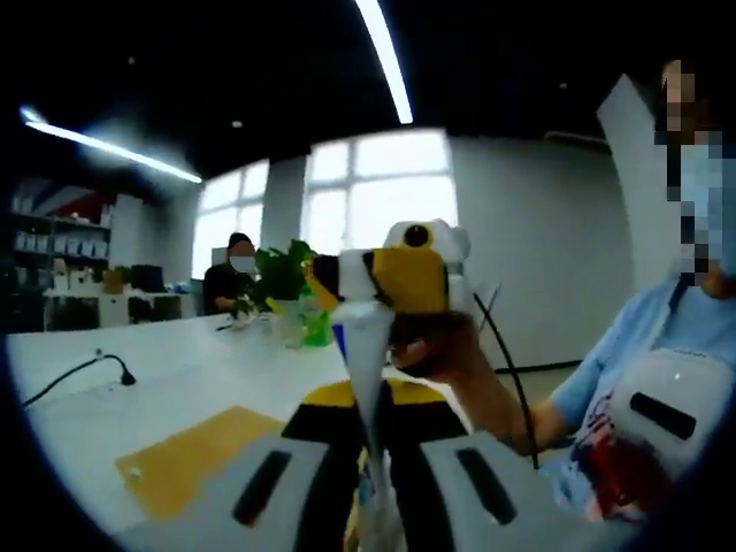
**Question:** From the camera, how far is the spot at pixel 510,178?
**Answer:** 2.1m

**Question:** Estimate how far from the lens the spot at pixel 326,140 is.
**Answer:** 2.7m

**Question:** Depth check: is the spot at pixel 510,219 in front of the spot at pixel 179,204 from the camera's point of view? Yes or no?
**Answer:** Yes

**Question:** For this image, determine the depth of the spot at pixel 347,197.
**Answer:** 2.6m

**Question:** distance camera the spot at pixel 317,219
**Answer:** 2.7m

